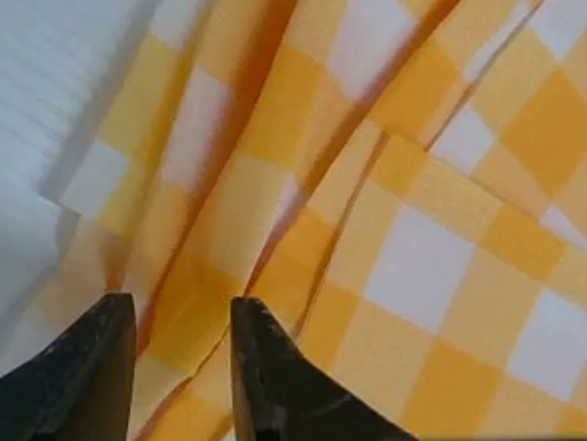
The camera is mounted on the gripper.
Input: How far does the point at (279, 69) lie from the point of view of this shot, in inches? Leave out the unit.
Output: 7.0
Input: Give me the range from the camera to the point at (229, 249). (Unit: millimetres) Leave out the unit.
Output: 178
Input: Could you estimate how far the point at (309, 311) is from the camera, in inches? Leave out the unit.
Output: 7.4
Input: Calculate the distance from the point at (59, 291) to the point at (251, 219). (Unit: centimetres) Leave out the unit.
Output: 4.6
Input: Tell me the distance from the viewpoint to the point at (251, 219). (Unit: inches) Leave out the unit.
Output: 7.0
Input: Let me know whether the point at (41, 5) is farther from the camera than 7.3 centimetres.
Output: yes
